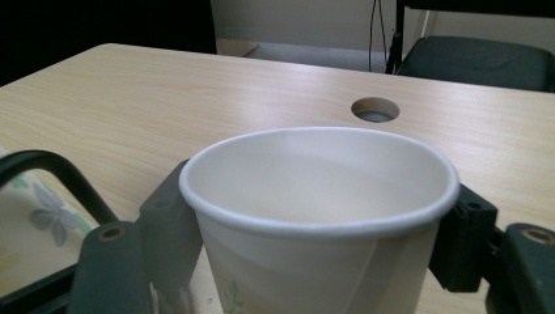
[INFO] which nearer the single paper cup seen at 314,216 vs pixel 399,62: the single paper cup seen at 314,216
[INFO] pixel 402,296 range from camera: 6.3 cm
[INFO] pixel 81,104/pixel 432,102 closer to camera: pixel 432,102
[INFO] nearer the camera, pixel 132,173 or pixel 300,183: pixel 300,183
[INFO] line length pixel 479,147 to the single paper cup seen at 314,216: 22.0 cm
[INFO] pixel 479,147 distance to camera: 24.6 cm
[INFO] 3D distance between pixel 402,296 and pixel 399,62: 96.3 cm
